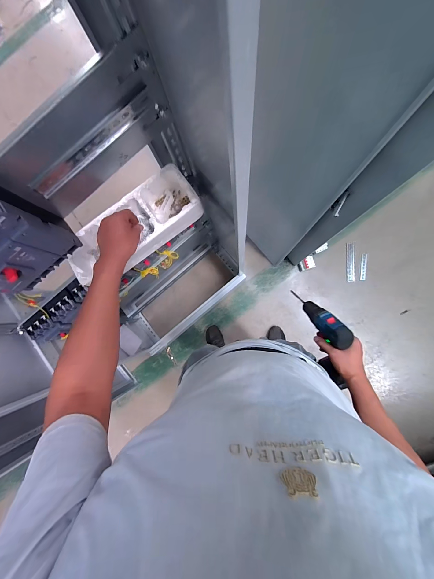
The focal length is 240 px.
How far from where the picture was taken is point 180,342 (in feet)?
4.979

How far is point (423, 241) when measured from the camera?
1.584 metres

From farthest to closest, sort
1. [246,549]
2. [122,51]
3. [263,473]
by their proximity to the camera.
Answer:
1. [122,51]
2. [263,473]
3. [246,549]

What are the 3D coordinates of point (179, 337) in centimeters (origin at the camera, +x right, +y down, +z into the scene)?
(-23.9, 30.3, 152.3)

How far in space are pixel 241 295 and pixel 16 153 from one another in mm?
1252

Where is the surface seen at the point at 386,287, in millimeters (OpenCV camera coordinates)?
(928, -10, 1396)

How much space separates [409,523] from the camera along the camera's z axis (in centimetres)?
18.9

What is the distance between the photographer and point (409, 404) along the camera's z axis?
1363 mm

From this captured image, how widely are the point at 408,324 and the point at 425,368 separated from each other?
24.0cm

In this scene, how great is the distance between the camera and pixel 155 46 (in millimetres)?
332

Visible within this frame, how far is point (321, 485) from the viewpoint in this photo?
20.0 centimetres

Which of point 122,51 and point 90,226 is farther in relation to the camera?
point 90,226

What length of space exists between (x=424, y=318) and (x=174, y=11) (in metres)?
1.631

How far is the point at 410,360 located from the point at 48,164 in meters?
1.740

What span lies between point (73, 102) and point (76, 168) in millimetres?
97

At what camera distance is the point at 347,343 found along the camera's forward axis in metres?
0.555

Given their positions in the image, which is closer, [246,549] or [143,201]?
[246,549]

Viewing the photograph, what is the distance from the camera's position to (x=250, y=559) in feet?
0.509

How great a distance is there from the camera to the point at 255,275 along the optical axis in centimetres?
151.9

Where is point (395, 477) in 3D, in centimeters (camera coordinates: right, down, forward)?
(15.3, 16.3, 22.0)

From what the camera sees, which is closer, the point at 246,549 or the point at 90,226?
the point at 246,549

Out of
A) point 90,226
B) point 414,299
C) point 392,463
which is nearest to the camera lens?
point 392,463

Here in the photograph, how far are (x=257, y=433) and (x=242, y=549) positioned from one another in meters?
0.102
